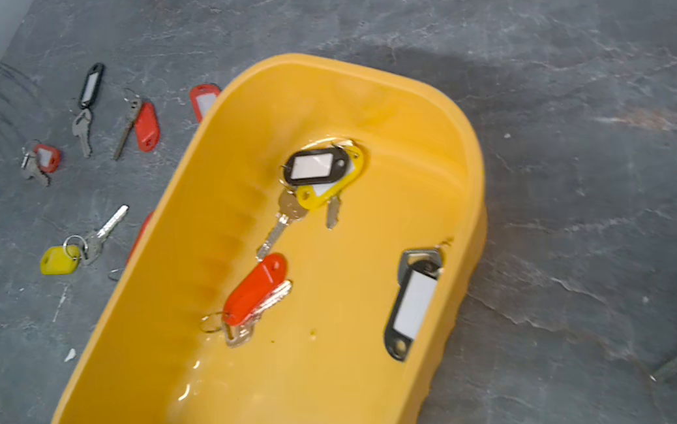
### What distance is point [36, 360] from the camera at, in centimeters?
37.2 centimeters

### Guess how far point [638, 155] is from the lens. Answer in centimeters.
19.1 centimeters

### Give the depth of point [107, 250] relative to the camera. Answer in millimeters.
369 millimeters

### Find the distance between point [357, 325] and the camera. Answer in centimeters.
23.9 centimeters

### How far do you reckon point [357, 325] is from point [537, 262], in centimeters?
9.8 centimeters

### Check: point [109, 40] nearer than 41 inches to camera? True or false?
True

